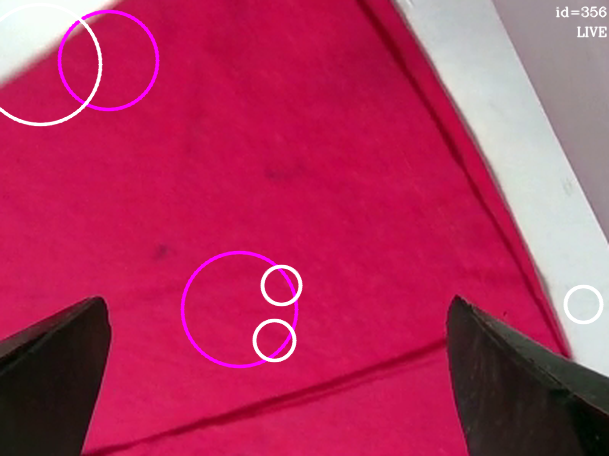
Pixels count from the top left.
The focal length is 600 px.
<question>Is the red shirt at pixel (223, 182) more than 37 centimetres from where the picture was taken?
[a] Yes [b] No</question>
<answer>[b] No</answer>
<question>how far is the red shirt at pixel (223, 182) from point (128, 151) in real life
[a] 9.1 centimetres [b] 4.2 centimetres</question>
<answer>[b] 4.2 centimetres</answer>
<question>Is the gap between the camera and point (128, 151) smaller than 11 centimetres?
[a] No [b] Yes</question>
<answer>[a] No</answer>
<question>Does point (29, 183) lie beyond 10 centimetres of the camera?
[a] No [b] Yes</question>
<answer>[b] Yes</answer>
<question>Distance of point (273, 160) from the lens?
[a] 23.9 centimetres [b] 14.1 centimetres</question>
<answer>[a] 23.9 centimetres</answer>
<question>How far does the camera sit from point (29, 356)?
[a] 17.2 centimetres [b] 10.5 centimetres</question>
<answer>[b] 10.5 centimetres</answer>
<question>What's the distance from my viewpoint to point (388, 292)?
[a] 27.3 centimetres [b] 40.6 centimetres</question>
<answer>[a] 27.3 centimetres</answer>
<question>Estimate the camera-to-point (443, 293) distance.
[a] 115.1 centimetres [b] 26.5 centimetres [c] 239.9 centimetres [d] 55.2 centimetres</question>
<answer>[b] 26.5 centimetres</answer>
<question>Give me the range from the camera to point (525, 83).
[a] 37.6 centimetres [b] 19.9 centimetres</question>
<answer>[b] 19.9 centimetres</answer>
